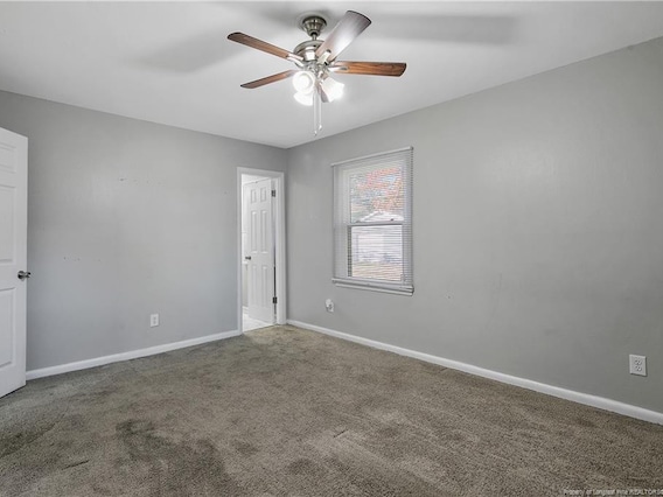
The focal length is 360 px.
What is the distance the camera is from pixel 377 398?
2730 mm

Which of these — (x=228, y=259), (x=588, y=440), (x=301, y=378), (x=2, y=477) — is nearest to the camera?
(x=2, y=477)

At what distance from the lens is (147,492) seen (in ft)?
5.47

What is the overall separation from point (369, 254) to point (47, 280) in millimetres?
3064

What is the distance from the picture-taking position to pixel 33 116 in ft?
9.87

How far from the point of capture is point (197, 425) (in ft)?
7.55

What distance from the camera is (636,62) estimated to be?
245 cm

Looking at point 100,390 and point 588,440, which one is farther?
point 100,390

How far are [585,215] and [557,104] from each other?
843mm

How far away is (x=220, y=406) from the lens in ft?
8.41

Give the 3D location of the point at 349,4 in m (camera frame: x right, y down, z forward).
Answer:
(0.09, -1.29, 1.93)

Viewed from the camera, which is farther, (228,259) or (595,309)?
(228,259)

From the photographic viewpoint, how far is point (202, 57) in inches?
95.8

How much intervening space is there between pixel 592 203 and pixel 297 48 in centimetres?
225

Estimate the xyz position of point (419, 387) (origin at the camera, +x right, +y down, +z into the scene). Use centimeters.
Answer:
(69, 111, 293)

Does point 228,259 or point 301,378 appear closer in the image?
point 301,378

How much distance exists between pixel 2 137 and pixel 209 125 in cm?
177

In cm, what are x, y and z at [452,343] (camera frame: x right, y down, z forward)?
(109, 87, 337)

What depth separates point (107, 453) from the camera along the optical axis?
77.5 inches

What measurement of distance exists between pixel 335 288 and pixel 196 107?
2447mm

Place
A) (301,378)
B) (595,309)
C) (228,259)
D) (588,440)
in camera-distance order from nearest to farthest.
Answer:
(588,440), (595,309), (301,378), (228,259)

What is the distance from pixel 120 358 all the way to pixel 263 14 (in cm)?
329

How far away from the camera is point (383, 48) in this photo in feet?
7.84
